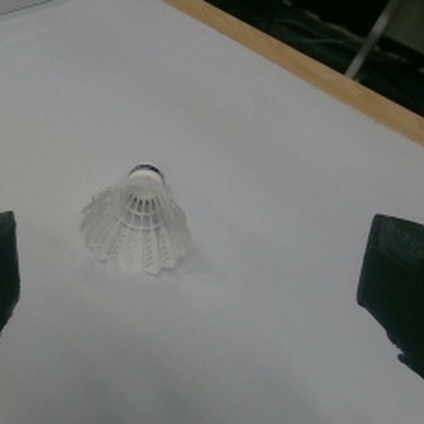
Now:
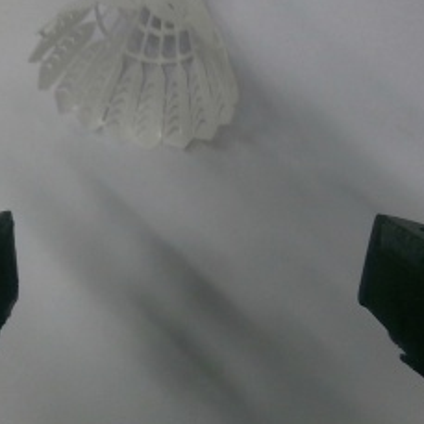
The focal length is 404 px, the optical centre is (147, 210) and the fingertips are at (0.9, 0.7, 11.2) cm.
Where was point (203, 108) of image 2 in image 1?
[167, 252]
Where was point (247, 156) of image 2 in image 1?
[193, 282]
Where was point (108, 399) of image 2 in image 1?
out of view
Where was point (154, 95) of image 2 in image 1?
[137, 245]
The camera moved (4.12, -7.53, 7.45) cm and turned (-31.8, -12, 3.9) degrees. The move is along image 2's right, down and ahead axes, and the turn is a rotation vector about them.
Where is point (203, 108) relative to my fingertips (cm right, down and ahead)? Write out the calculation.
In image 1: (167, 252)
Lens distortion: small
With the camera's turn undone = (167, 252) rotated by (31.8, 12, -3.9) degrees = (258, 5)
Parallax in y = 5 − 108 = -103 px
Pixels from centre = 5 − 210 = -205 px
Depth = (focal length × move down − pixels from centre × move ahead) ÷ parallax = (404 × (-7.53) − (-205) × 7.45) ÷ (-103) = (-3042.12 − (-1527.25)) ÷ (-103) = -1514.87 ÷ (-103) = 14.7 cm
Right of the camera = (x − centre x) × depth ÷ focal length = (203 − 147) × 14.7 ÷ 404 = 2.0 cm
Down from the camera = (y − centre y) × depth ÷ focal length = (108 − 210) × 14.7 ÷ 404 = -3.7 cm
From the fingertips = (right, down, depth) − fingertips = (2.0, -3.7, 14.7) − (0.9, 0.7, 11.2) = (1.1, -4.4, 3.5) cm
Is that point where the fingertips would close? no
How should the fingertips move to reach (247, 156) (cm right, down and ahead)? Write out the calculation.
In image 1: (193, 282)
Lens distortion: small
With the camera's turn undone = (193, 282) rotated by (31.8, 12, -3.9) degrees = (287, 39)
Parallax in y = 39 − 156 = -117 px
Pixels from centre = 39 − 210 = -171 px
Depth = (focal length × move down − pixels from centre × move ahead) ÷ parallax = (404 × (-7.53) − (-171) × 7.45) ÷ (-117) = (-3042.12 − (-1273.95)) ÷ (-117) = -1768.17 ÷ (-117) = 15.1 cm
Right of the camera = (x − centre x) × depth ÷ focal length = (247 − 147) × 15.1 ÷ 404 = 3.7 cm
Down from the camera = (y − centre y) × depth ÷ focal length = (156 − 210) × 15.1 ÷ 404 = -2.0 cm
From the fingertips = (right, down, depth) − fingertips = (3.7, -2.0, 15.1) − (0.9, 0.7, 11.2) = (2.8, -2.7, 3.9) cm
Is that point where the fingertips would close? no
